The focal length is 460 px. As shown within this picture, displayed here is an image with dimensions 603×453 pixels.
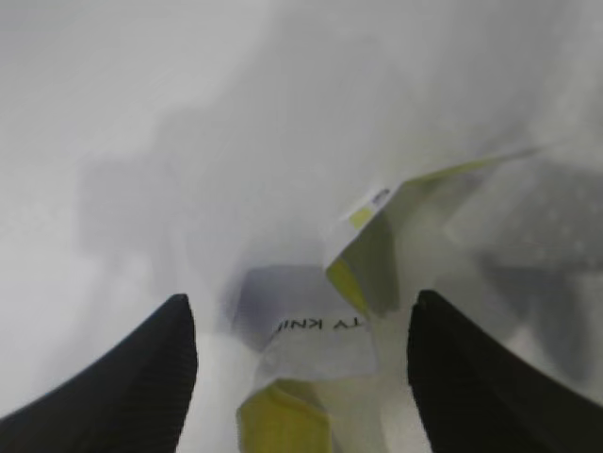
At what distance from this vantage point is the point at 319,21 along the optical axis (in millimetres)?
131

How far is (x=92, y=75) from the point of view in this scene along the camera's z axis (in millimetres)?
137

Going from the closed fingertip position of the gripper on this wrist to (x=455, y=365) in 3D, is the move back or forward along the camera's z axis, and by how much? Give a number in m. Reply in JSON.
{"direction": "back", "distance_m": 0.032}

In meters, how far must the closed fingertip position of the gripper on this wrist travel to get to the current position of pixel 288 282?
0.02

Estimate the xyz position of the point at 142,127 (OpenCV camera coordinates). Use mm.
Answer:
(-47, -24, 136)

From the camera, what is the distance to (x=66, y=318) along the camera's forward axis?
5.57 inches

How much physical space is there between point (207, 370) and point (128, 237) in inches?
1.82

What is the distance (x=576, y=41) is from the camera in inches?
4.99

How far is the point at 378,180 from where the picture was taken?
0.435 feet

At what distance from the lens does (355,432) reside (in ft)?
0.45

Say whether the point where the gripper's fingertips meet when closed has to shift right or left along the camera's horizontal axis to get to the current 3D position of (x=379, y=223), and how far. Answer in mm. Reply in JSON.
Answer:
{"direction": "right", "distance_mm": 23}

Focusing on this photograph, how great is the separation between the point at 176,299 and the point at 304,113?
0.203 ft

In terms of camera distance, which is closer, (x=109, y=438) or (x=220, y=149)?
(x=109, y=438)

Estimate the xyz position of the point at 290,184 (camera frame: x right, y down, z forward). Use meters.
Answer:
(-0.004, -0.007, 0.134)

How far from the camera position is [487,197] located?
0.429 feet

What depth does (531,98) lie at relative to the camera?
128 millimetres

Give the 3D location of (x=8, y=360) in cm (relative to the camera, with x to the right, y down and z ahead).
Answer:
(-9.1, 4.7, 14.4)

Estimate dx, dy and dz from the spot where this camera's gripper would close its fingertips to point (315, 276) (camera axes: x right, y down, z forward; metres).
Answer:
(0.005, -0.005, 0.014)

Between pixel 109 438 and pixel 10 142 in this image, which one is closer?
pixel 109 438

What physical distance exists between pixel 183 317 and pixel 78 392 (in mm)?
32

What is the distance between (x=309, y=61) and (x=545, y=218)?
79mm

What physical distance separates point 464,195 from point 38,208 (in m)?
0.12

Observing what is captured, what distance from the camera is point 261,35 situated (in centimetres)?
13.2

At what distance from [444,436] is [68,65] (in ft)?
0.45

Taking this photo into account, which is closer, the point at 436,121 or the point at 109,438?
the point at 109,438
